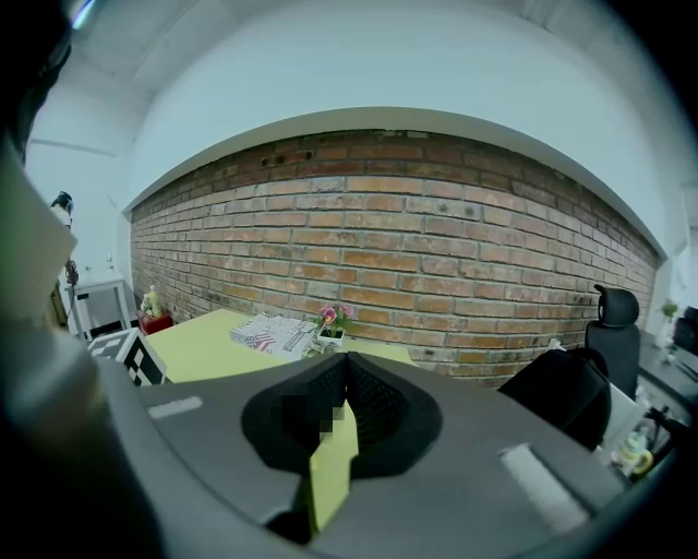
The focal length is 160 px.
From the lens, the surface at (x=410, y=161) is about 43 cm away.
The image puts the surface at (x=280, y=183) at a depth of 52 cm.
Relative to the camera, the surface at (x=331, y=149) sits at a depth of 47 cm.
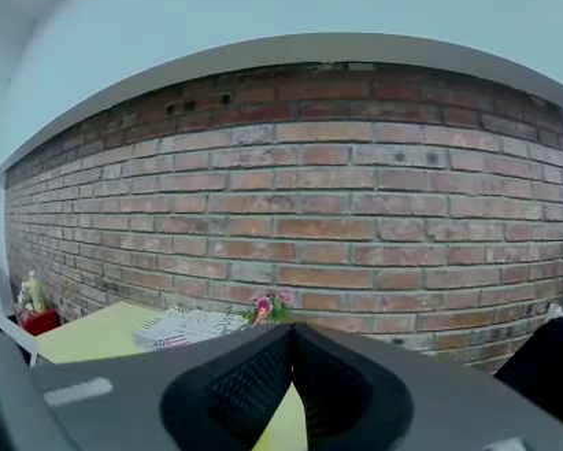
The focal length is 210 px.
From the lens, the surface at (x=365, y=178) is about 45 cm away.
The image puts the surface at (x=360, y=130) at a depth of 44 cm.
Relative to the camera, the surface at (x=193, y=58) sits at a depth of 40 cm.
